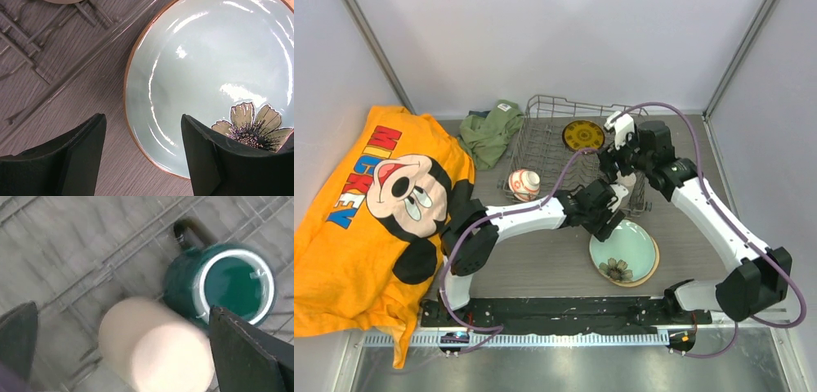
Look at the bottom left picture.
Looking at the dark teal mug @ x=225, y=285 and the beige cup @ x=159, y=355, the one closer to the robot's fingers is the beige cup.
